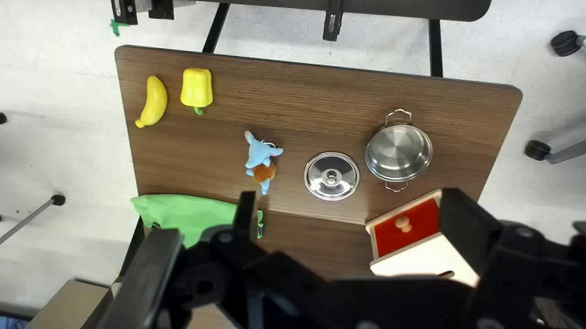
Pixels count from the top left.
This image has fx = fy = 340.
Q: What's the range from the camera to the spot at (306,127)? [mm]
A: about 551mm
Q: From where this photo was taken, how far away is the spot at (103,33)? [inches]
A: about 48.5in
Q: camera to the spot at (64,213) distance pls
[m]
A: about 1.727m
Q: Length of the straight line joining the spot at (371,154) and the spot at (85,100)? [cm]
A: about 131.4cm
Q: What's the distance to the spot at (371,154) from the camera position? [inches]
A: about 21.3in
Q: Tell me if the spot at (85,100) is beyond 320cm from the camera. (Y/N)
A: N
